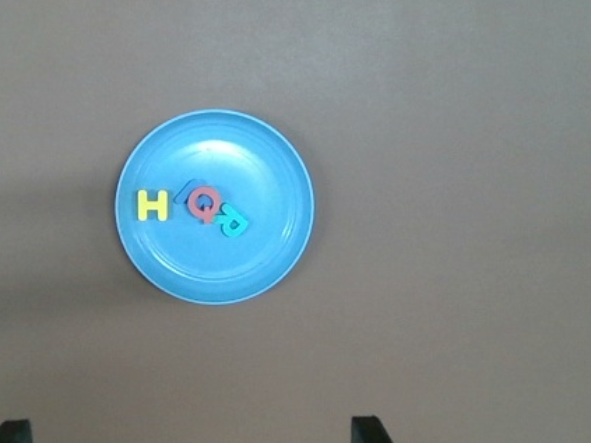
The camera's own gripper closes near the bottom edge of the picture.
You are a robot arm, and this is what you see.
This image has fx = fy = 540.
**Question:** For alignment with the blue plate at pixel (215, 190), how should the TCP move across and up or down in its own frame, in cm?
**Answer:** Right by 0.1 centimeters / up by 5.3 centimeters.

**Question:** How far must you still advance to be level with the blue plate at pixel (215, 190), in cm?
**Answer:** 39.4 centimeters.

